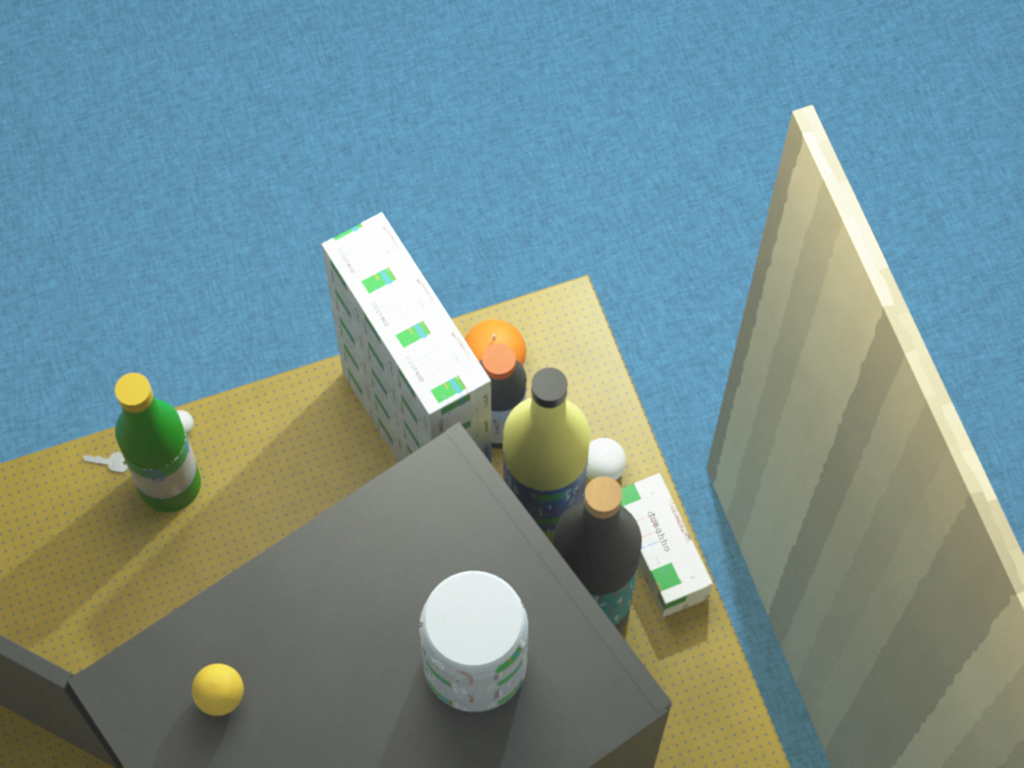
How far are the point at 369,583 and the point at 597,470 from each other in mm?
368

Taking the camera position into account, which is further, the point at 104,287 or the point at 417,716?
the point at 104,287

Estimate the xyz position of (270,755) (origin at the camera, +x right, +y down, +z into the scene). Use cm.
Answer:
(-18.8, 28.9, 171.9)

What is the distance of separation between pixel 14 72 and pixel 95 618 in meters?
1.306

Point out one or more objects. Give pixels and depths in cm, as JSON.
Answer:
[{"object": "ball", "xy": [605, 459], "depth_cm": 207.3}, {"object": "bottle", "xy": [602, 547], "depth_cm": 184.5}]

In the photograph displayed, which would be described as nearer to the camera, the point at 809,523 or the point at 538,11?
the point at 809,523

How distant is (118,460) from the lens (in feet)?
6.929

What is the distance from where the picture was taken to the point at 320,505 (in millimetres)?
2099

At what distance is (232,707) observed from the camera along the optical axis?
1.710 meters

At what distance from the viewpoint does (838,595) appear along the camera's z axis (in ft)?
8.041

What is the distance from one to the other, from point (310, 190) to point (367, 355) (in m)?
1.134

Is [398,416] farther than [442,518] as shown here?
Yes

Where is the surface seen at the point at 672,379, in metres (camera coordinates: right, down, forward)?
(0.214, -0.006, 2.957)

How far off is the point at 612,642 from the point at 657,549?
0.955 ft

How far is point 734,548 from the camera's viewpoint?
9.399 ft

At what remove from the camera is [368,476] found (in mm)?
2110

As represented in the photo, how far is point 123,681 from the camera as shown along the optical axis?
68.57 inches

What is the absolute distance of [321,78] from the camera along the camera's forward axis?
3135 mm
